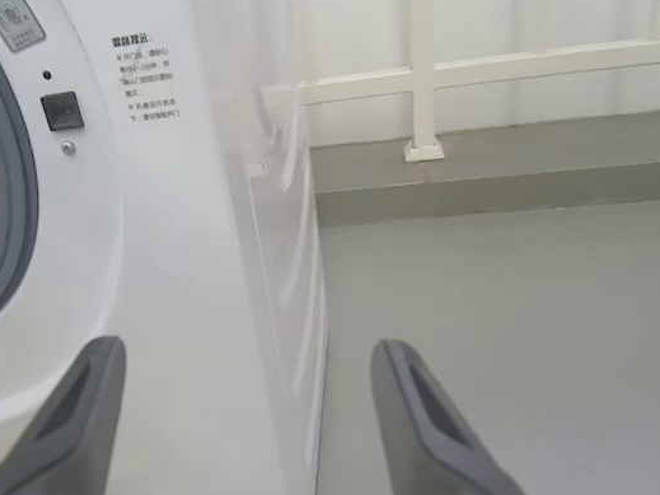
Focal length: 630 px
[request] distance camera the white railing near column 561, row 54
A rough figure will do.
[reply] 1288 millimetres
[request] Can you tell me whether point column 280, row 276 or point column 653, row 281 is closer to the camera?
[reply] point column 280, row 276
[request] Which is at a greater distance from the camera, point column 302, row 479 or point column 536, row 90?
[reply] point column 536, row 90
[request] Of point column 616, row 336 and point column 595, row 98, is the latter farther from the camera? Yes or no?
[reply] yes
